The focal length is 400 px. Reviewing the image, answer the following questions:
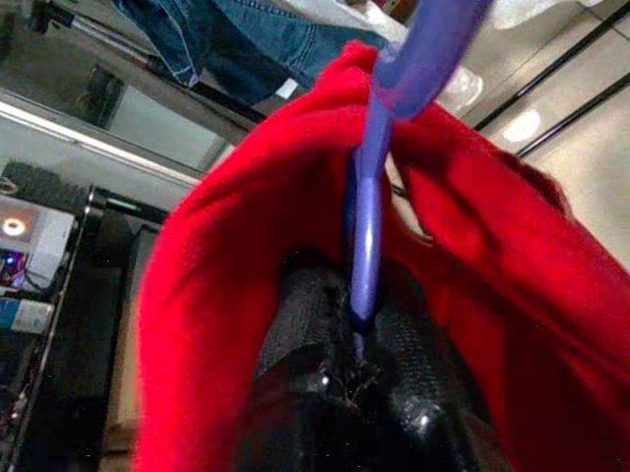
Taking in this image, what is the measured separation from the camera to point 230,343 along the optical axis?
82 mm

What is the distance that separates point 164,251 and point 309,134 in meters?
0.037

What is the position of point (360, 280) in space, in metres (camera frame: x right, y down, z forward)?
(0.008, 0.008, 0.070)

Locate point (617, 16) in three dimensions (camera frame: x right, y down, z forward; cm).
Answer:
(57.2, -40.9, 73.7)

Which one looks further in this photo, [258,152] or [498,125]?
[498,125]

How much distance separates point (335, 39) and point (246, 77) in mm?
280

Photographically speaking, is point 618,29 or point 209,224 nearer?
point 209,224

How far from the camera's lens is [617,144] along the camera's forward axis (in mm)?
687

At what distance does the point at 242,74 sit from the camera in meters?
0.743

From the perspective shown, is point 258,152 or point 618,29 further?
point 618,29

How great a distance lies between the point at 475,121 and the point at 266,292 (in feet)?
3.218

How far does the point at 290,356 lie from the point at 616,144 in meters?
0.845

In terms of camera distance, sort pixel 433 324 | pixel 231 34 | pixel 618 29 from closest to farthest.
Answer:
1. pixel 433 324
2. pixel 231 34
3. pixel 618 29

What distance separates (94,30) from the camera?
0.624m

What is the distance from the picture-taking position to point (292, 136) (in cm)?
7.7

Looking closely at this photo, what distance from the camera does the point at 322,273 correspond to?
0.075 m

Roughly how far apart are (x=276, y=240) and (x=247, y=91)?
0.746 m

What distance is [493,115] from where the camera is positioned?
2.950 ft

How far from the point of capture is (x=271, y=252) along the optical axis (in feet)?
0.295

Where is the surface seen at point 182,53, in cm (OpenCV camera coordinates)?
(-21.9, -30.3, 66.0)

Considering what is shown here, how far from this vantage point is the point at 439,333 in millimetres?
65

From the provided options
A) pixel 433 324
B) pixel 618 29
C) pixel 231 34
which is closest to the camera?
pixel 433 324

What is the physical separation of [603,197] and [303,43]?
579mm
